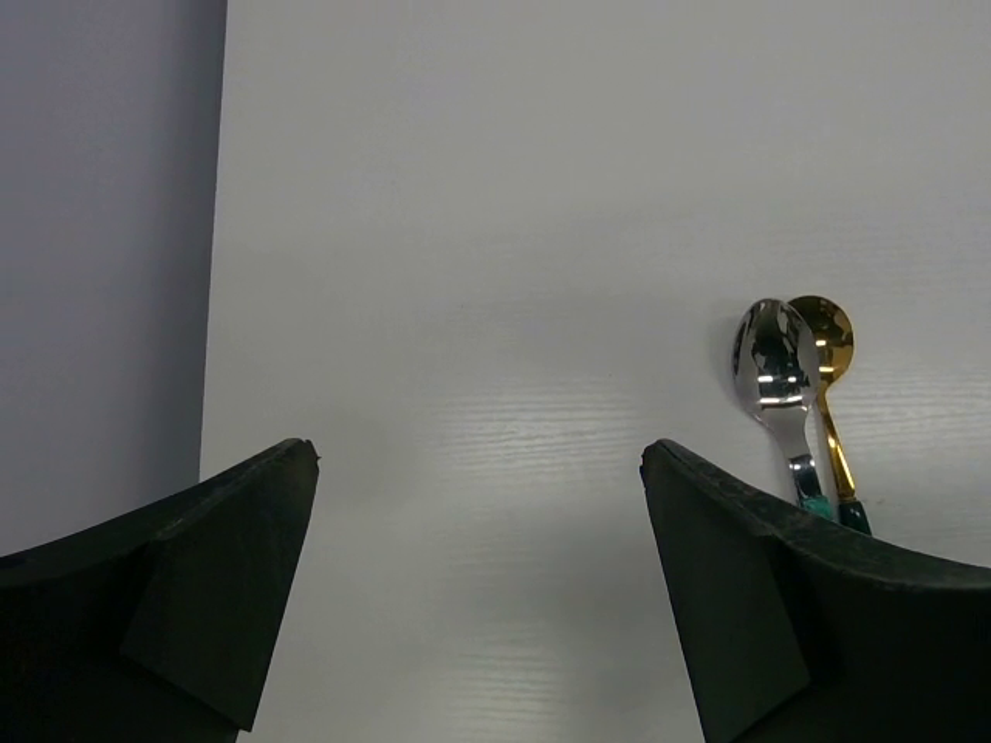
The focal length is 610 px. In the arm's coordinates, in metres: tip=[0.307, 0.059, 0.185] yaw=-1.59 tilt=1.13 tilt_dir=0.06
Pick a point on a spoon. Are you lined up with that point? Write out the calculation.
Spoon: at (776, 364)
Spot straight below the gripper: (543, 486)
Offset right in the picture ≈ 0.114 m
Offset up in the picture ≈ 0.053 m
Picture right, in the arm's axes = (cos(yaw), sin(yaw)) = (cos(-1.59), sin(-1.59)) = (-0.019, -1.000)
Picture up, in the arm's axes = (-sin(yaw), cos(yaw)) = (1.000, -0.019)
Move = offset right × picture right + offset up × picture up = 0.114 × (-0.019, -1.000) + 0.053 × (1.000, -0.019) = (0.051, -0.115) m
Goal = tip + move = (0.307, 0.059) + (0.051, -0.115) = (0.358, -0.056) m
Distance to move = √(0.051² + (-0.115)²) = 0.126 m
Lined up (within 0.02 m)? 0.126 ≥ 0.02, so no
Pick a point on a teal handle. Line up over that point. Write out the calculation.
Teal handle: at (852, 511)
Spot straight below the gripper: (543, 486)
Offset right in the picture ≈ 0.146 m
Offset up in the picture ≈ -0.014 m
Picture right, in the arm's axes = (cos(yaw), sin(yaw)) = (cos(-1.59), sin(-1.59)) = (-0.019, -1.000)
Picture up, in the arm's axes = (-sin(yaw), cos(yaw)) = (1.000, -0.019)
Move = offset right × picture right + offset up × picture up = 0.146 × (-0.019, -1.000) + (-0.014) × (1.000, -0.019) = (-0.017, -0.146) m
Goal = tip + move = (0.307, 0.059) + (-0.017, -0.146) = (0.290, -0.087) m
Distance to move = √((-0.017)² + (-0.146)²) = 0.147 m
Lined up to begin with (within 0.02 m)? 0.147 ≥ 0.02, so no
